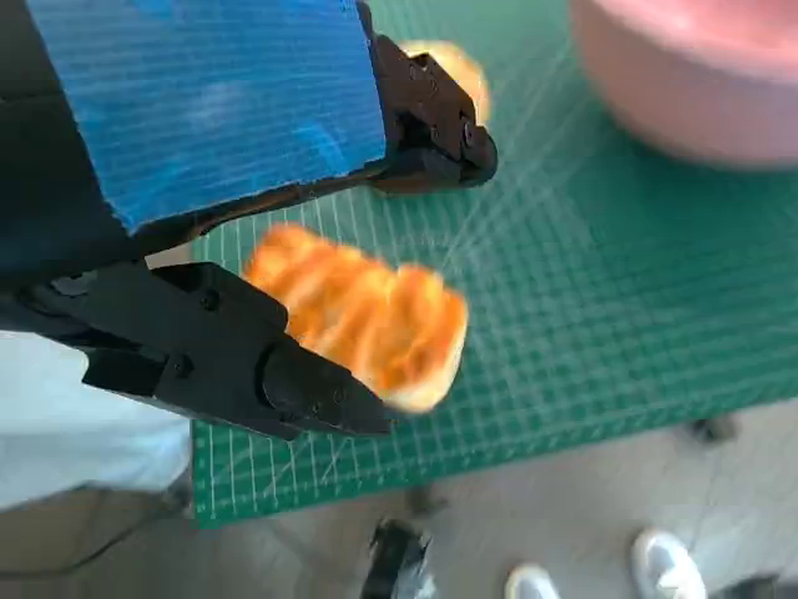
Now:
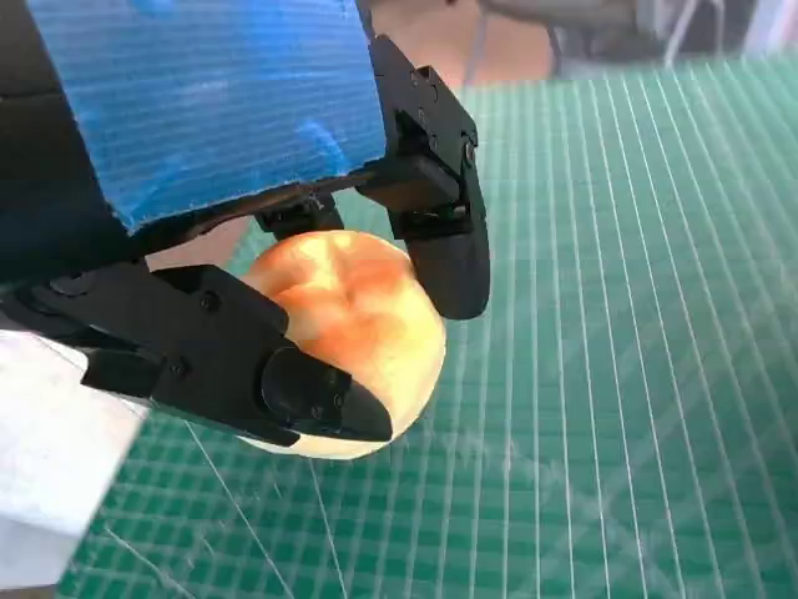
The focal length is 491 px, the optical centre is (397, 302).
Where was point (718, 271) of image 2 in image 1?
[537, 21]
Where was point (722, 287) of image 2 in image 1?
[540, 31]
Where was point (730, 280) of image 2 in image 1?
[544, 25]
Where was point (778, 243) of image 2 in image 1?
out of view
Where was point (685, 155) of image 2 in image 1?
out of view
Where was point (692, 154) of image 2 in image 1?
out of view
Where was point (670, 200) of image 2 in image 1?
out of view
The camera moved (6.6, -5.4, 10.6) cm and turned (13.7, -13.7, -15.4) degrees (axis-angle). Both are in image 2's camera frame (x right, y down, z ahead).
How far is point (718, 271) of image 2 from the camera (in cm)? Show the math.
Match in image 1: (537, 21)
Lens distortion: small
Corrected for the turn = (537, 21) rotated by (-13.7, 13.7, 15.4) degrees = (713, 199)
Disparity in y = 199 − 271 = -72 px
Pixels from centre = 199 − 302 = -103 px
Depth = (focal length × move down − pixels from centre × move ahead) / disparity = (491 × (-5.4) − (-103) × 10.6) / (-72) = (-2651.4 − (-1091.8)) / (-72) = -1559.6 / (-72) = 21.7 cm
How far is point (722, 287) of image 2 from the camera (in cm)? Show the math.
Match in image 1: (540, 31)
Lens distortion: small
Corrected for the turn = (540, 31) rotated by (-13.7, 13.7, 15.4) degrees = (715, 209)
Disparity in y = 209 − 287 = -78 px
Pixels from centre = 209 − 302 = -93 px
Depth = (focal length × move down − pixels from centre × move ahead) / disparity = (491 × (-5.4) − (-93) × 10.6) / (-78) = (-2651.4 − (-985.8)) / (-78) = -1665.6 / (-78) = 21.4 cm
